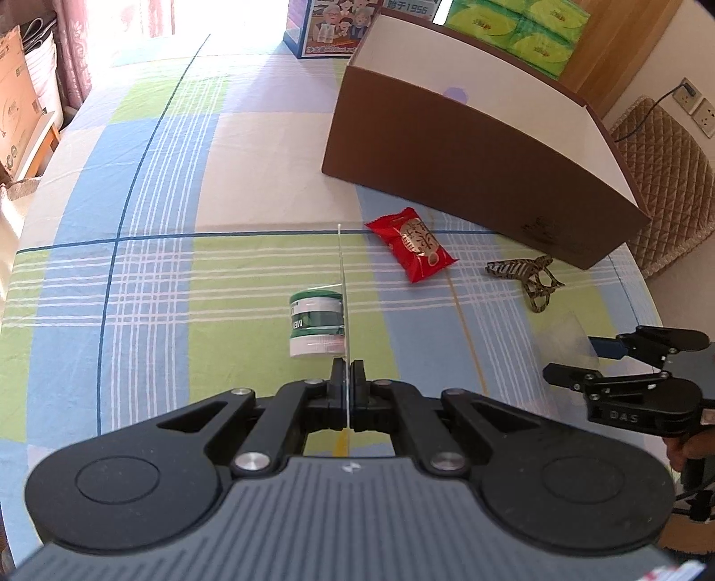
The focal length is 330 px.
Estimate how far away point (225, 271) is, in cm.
24.7
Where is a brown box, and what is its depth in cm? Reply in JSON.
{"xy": [443, 122], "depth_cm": 23.3}
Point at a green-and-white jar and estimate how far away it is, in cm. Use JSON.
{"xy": [316, 311], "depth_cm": 14.7}
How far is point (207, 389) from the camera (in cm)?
20.2
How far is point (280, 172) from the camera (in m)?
0.303
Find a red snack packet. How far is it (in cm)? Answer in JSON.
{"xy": [410, 241], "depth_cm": 27.3}
